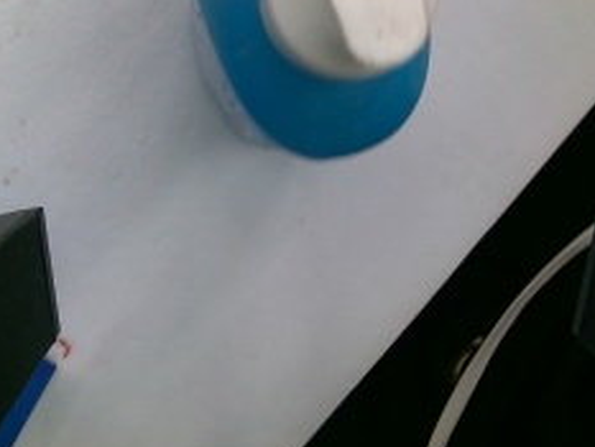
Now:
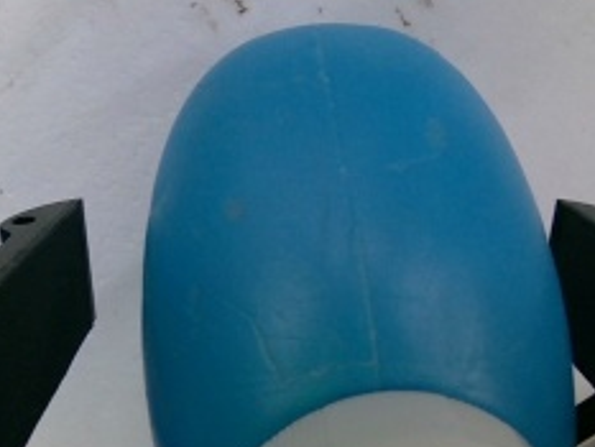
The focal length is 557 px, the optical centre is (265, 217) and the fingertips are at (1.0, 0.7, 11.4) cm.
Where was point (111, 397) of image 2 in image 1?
[142, 279]
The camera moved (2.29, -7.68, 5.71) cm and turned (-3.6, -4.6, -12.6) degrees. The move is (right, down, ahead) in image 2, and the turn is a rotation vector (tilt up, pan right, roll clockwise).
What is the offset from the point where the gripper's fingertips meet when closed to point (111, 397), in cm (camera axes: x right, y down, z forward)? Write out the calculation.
In image 1: (142, 279)
Lens distortion: small
Corrected for the turn = (142, 279) rotated by (3.6, 4.6, 12.6) degrees = (182, 220)
Shift in y = 220 − 397 = -177 px
Pixels from centre = 220 − 217 = 3 px
Depth = (focal length × move down − pixels from centre × move ahead) / shift = (557 × (-7.68) − 3 × 5.71) / (-177) = (-4277.76 − 17.13) / (-177) = -4294.89 / (-177) = 24.3 cm
Right of the camera = (x − centre x) × depth / focal length = (111 − 265) × 24.3 / 557 = -6.7 cm
Down from the camera = (y − centre y) × depth / focal length = (397 − 217) × 24.3 / 557 = 7.9 cm
From the fingertips = (right, down, depth) − fingertips = (-6.7, 7.9, 24.3) − (1.0, 0.7, 11.4) = (-7.7, 7.2, 12.9) cm
Would closing now pinch that exact spot? no
